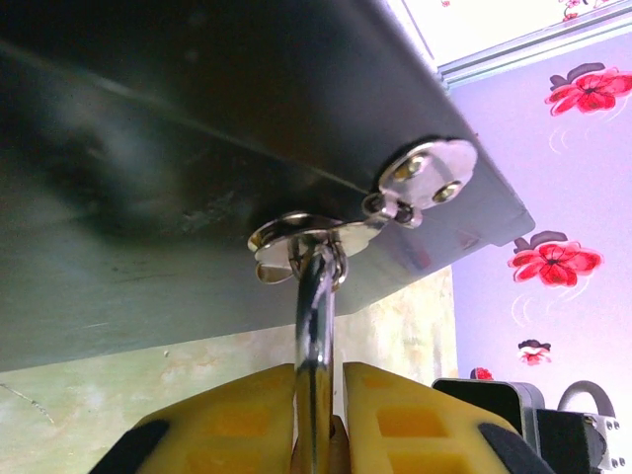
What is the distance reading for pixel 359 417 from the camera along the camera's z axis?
66 mm

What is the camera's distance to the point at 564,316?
562 mm

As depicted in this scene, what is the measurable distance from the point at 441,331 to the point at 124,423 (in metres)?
0.438

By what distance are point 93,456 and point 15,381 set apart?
4.0cm

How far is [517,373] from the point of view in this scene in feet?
1.898

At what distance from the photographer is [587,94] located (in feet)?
1.989

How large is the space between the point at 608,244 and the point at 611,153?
0.138m

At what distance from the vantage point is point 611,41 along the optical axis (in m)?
0.603

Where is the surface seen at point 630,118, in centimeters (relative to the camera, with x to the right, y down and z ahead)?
(46.6, -17.4, 56.9)

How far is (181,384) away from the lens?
0.174 meters

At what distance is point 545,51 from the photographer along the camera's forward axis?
25.20 inches

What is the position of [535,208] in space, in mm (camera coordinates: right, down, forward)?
(349, -44, 613)

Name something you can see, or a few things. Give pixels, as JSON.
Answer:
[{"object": "shiny metal latch", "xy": [326, 232]}, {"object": "thin silver U-shackle", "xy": [316, 327]}]

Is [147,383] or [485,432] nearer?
[485,432]

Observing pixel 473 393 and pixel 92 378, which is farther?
pixel 473 393

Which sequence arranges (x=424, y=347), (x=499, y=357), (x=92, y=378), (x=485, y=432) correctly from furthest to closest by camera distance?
(x=499, y=357) → (x=424, y=347) → (x=92, y=378) → (x=485, y=432)

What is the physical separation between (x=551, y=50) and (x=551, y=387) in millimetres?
535

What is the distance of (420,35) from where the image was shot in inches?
25.07
